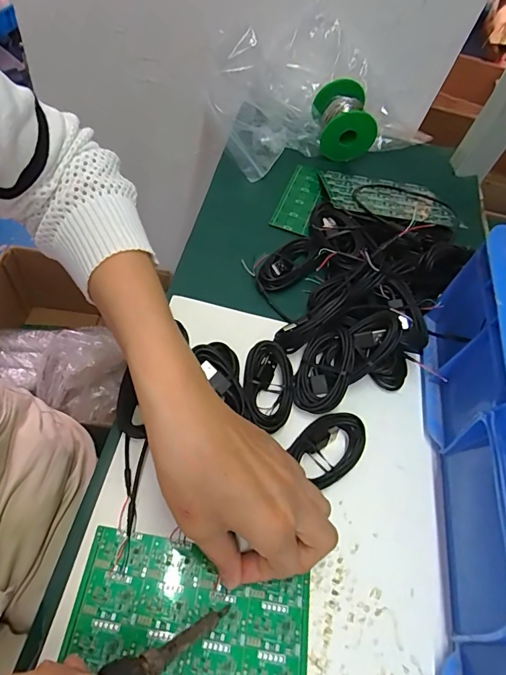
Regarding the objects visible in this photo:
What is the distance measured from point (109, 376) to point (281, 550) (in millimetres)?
856

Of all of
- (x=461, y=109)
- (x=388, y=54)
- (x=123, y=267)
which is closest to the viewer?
(x=123, y=267)

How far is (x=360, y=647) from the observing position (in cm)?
27.6

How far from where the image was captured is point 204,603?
0.274 metres

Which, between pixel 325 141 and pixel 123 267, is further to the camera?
pixel 325 141

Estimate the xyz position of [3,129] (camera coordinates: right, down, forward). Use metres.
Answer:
(-0.142, -0.119, 0.227)

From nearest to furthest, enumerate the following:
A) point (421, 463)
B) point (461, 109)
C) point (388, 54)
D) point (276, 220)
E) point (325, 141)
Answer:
point (421, 463) → point (276, 220) → point (325, 141) → point (388, 54) → point (461, 109)

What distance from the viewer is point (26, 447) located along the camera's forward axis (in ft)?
1.270

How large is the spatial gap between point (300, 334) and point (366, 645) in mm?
215

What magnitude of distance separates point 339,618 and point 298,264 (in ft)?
0.971

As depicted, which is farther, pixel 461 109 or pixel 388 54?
pixel 461 109

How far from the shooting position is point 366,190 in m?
0.497

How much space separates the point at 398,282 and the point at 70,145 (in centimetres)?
29.0

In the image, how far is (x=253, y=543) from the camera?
0.766ft

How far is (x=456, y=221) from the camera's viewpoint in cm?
46.7

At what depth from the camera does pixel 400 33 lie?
589 millimetres

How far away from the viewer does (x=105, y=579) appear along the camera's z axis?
10.62 inches

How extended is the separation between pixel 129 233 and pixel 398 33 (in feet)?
1.780

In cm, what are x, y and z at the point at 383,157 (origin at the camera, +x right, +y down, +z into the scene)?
(17.6, -24.6, 57.6)

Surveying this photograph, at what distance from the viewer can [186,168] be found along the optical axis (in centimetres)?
74.6

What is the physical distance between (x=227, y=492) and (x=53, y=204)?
218 millimetres

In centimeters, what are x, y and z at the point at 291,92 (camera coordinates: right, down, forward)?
(5.1, -33.2, 56.0)
